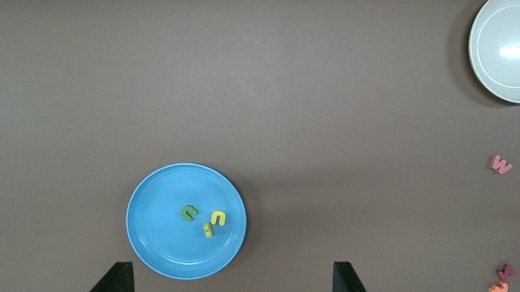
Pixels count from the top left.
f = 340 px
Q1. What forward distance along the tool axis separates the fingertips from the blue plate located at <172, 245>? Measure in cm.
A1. 39.9 centimetres.

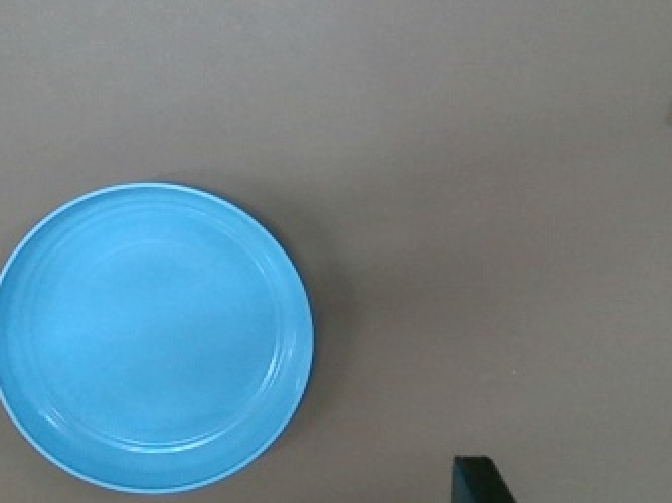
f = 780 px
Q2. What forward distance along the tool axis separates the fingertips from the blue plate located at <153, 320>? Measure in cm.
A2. 32.3 centimetres.

